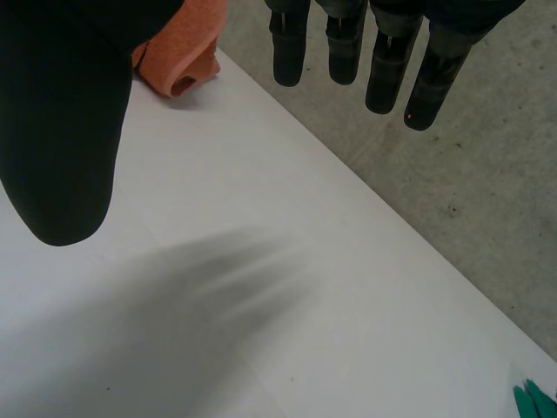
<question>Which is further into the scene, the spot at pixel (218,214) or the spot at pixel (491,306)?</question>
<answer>The spot at pixel (491,306) is the more distant one.</answer>
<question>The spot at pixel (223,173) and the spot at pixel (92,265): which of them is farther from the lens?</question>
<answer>The spot at pixel (223,173) is deeper.</answer>
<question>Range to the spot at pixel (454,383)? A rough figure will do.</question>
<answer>34 centimeters, roughly.</answer>
